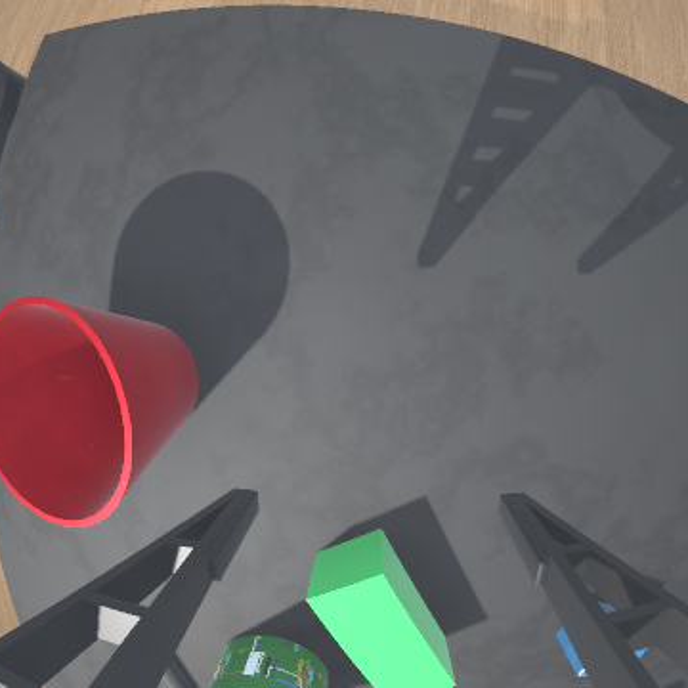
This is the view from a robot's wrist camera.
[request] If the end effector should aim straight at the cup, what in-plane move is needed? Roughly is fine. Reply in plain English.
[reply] Move 16 centimeters to the left and 0 centimeters up.
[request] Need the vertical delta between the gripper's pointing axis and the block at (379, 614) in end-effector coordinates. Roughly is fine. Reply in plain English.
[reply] Offset is 10 centimeters down.
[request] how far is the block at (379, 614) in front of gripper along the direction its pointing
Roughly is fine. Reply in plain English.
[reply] I'd say 6 centimeters.
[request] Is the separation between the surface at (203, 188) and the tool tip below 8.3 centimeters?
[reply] No
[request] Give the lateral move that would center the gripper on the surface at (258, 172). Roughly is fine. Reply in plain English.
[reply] Should be 6 centimeters to the left.
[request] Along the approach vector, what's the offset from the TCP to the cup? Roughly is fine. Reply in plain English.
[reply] It's 8 centimeters.
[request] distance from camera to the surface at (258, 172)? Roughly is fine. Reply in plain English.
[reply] Looks like 20 centimeters.
